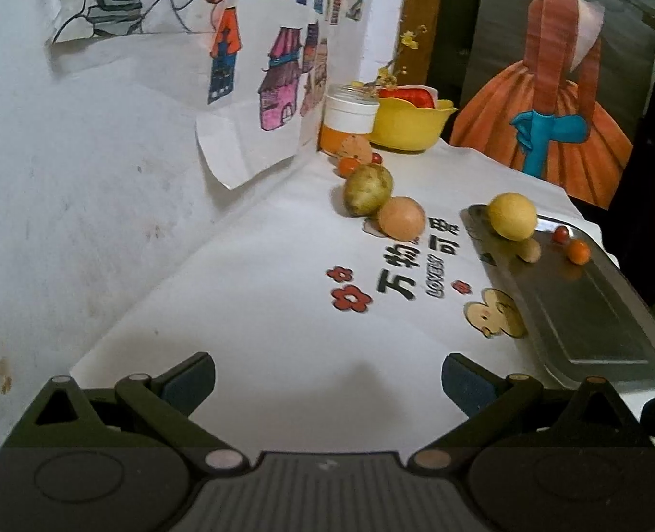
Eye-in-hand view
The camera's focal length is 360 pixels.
What's the distance to the yellow bowl at (409, 126) from the camera position?
roughly 564 mm

Which of these is closer to the viewer: the small orange fruit at (579, 251) or the white table at (276, 320)?
the white table

Depth check: which is nearer the camera, the jar at (351, 116) or the yellow fruit at (512, 216)?
the yellow fruit

What's the z-distance of the green-yellow fruit at (368, 189) from the camera?
roughly 361 mm

Answer this for the image: the red berry at (560, 233) closer to the camera than the metal tray at (613, 320)? (Y/N)
N

camera to the orange-tan fruit at (401, 218) distance pls
roughly 339 mm

Compared with the spot at (225, 417), is the spot at (47, 393) closer to the camera? (Y/N)
Y

Estimate the camera's range to the spot at (290, 18).
roughly 294 mm

